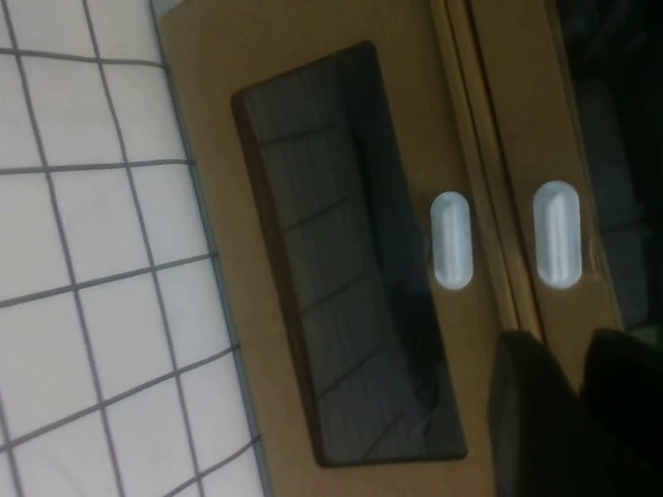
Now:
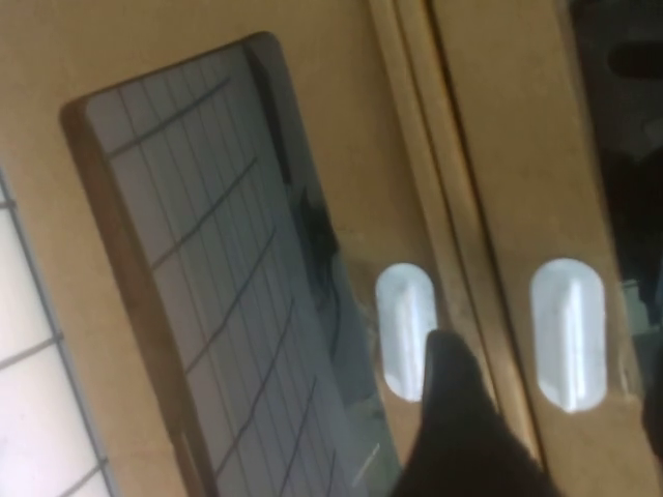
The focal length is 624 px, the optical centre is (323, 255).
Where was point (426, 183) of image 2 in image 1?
[466, 136]
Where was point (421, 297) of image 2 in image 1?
[460, 213]
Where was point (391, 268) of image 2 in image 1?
[441, 195]
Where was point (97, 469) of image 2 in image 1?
[230, 350]
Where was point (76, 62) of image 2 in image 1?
[243, 65]
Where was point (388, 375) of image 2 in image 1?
[437, 270]
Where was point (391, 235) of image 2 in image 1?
[442, 172]
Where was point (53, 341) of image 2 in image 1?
[209, 256]
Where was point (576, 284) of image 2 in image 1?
[561, 197]
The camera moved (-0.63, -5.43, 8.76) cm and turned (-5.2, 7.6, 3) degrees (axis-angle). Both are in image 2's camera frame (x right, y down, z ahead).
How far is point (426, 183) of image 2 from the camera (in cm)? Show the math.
Same point in image 1: (466, 136)
Lens distortion: small
Without the rotation = (466, 136) rotated by (5.2, -7.6, -3) degrees = (375, 74)
Disparity in y = 74 - 183 = -109 px
Pixels from centre = 74 - 255 = -181 px
Depth = (focal length · move down - pixels from centre · move ahead) / disparity = (624 · (-5.43) - (-181) · 8.76) / (-109) = (-3388.32 - (-1585.56)) / (-109) = -1802.76 / (-109) = 16.5 cm
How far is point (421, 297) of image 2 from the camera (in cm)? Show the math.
Same point in image 1: (460, 213)
Lens distortion: small
Without the rotation = (460, 213) rotated by (5.2, -7.6, -3) degrees = (372, 152)
Disparity in y = 152 - 297 = -145 px
Pixels from centre = 152 - 255 = -103 px
Depth = (focal length · move down - pixels from centre · move ahead) / disparity = (624 · (-5.43) - (-103) · 8.76) / (-145) = (-3388.32 - (-902.28)) / (-145) = -2486.04 / (-145) = 17.1 cm
